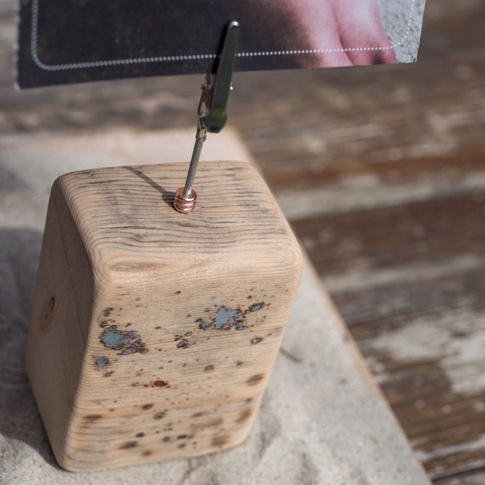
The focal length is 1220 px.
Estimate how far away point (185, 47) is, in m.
0.40
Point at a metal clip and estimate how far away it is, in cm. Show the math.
Location: (211, 113)
Edges: (180, 212), (237, 23)
Apparent span = √((237 − 180)² + (212 − 23)²) = 197 px
Real span ≈ 6.6 cm
Depth = focal length × real span ÷ apparent span = 1220 × 6.6 ÷ 197 = 40.9 cm
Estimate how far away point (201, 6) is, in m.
0.39
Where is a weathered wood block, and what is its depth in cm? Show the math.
Location: (158, 312)
Edges: (97, 467), (213, 164)
Apparent span = √((213 − 97)² + (467 − 164)²) = 324 px
Real span ≈ 11.6 cm
Depth = focal length × real span ÷ apparent span = 1220 × 11.6 ÷ 324 = 43.7 cm
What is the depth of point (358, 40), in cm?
42.6
